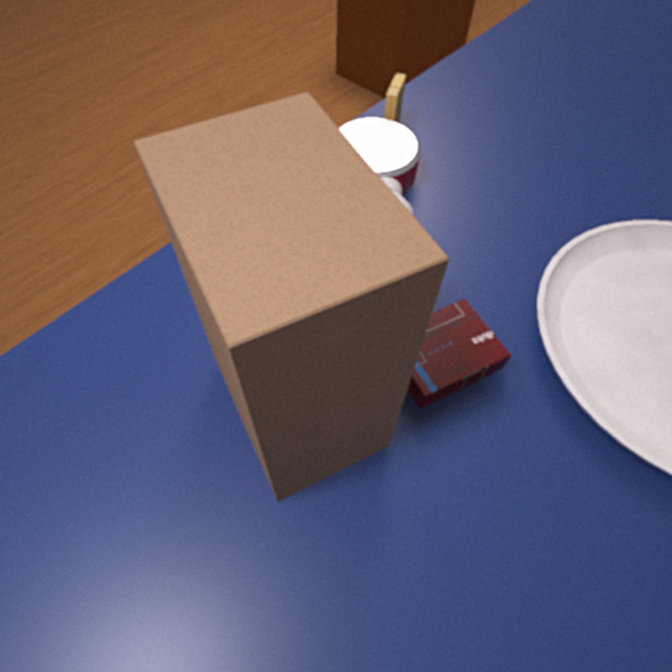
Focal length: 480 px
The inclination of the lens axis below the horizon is 57 degrees.
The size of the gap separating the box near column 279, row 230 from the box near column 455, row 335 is 33 mm.
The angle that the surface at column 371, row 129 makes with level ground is 0 degrees.
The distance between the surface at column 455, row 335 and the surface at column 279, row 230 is 209 mm.
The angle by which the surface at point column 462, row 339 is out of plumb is 90 degrees.
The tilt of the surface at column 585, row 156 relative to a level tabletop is 0 degrees.
